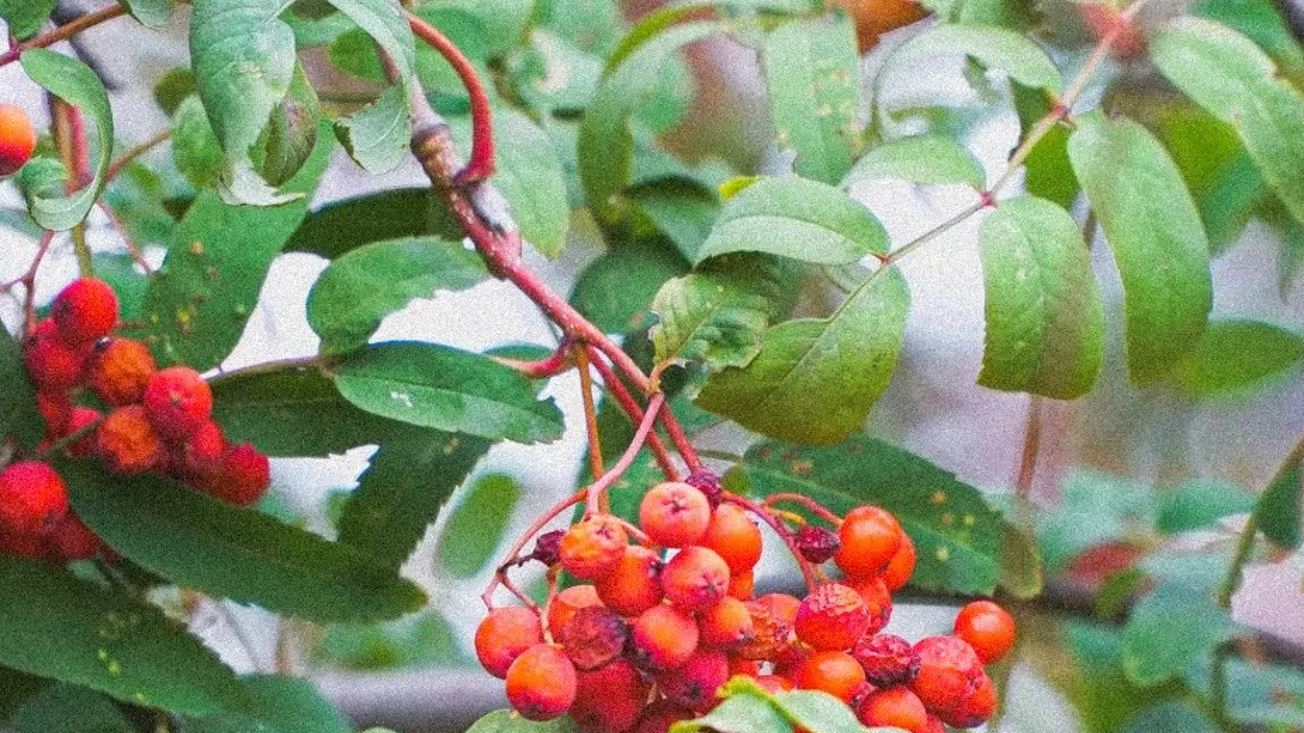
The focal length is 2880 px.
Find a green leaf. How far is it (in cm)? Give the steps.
Pixel: (232, 547)
Edge pixels: (59, 467), (418, 607)
Size in pixels = √((418 - 59)² + (607 - 467)²) = 385 px
Actual size ≈ 5.4 cm
Distance from the camera = focal length · actual size / size in pixels = 2880 · 5.4 / 385 = 40.4 cm
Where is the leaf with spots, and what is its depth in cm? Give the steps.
Pixel: (899, 493)
Edge pixels: (761, 442), (998, 552)
Size in pixels = √((998 - 761)² + (552 - 442)²) = 261 px
Actual size ≈ 3.8 cm
Distance from the camera = focal length · actual size / size in pixels = 2880 · 3.8 / 261 = 41.9 cm
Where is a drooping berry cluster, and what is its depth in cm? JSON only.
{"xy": [702, 642], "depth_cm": 35.1}
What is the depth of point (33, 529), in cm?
39.4
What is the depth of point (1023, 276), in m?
0.39
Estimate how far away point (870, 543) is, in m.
0.37
